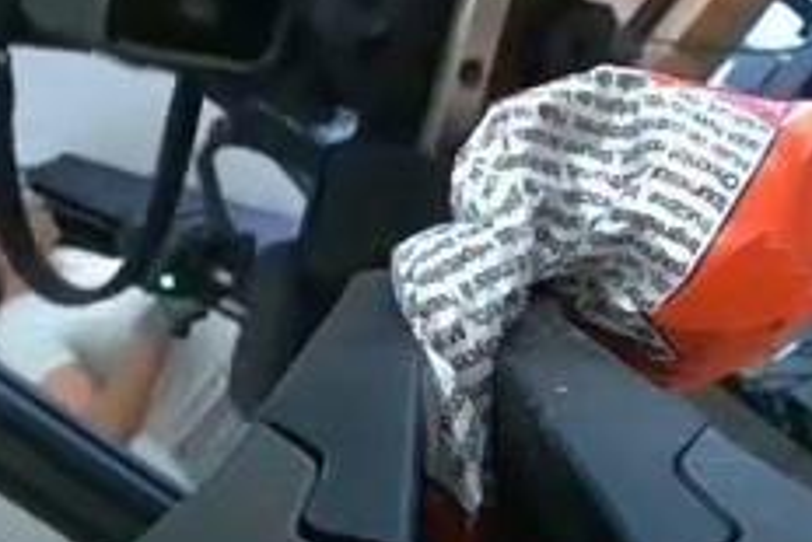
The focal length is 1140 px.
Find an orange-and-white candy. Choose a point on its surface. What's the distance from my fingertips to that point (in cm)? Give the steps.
Where the fingertips would meet: pixel (475, 344), depth ≈ 10.9 cm
Orange-and-white candy: pixel (652, 229), depth ≈ 10.0 cm
Ahead = object depth - fingertip depth = 10.0 - 10.9 = -0.9 cm
Right of the fingertips ≈ 1.5 cm
Down from the fingertips ≈ -1.2 cm
Distance = √(ahead² + right² + down²) = √((-0.9)² + 1.5² + (-1.2)²) = 2.1 cm
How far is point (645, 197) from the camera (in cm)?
10.1
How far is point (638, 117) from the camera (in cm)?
10.4
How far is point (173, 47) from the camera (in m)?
0.232
